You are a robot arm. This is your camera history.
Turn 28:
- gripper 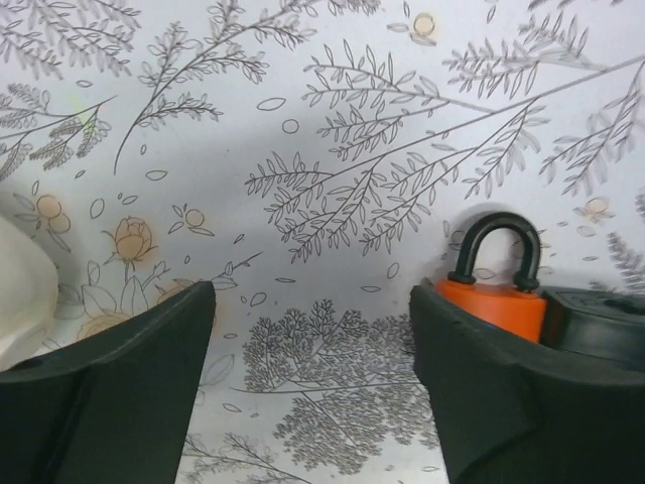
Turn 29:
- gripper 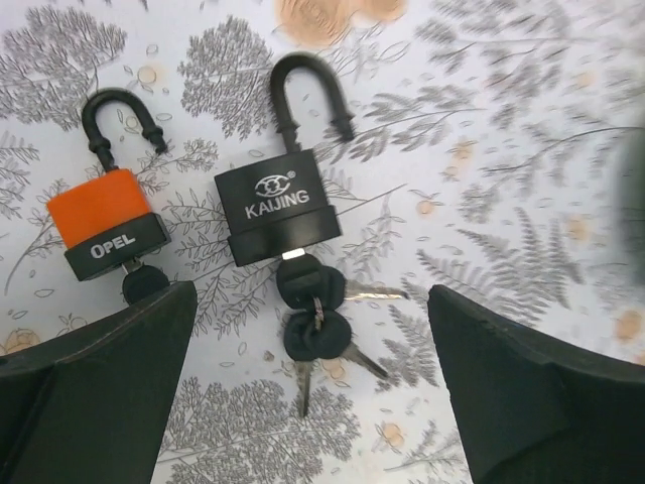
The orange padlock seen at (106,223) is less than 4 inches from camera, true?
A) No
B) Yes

A

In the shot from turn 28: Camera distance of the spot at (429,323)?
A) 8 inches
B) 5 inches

B

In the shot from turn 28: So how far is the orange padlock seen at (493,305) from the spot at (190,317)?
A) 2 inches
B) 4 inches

B

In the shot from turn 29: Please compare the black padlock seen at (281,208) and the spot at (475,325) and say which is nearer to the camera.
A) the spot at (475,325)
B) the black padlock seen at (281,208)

A

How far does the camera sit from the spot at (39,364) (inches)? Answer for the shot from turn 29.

3 inches

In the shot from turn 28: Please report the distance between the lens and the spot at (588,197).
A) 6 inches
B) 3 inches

A

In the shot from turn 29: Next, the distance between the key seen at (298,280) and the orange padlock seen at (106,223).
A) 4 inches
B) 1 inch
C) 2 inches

A

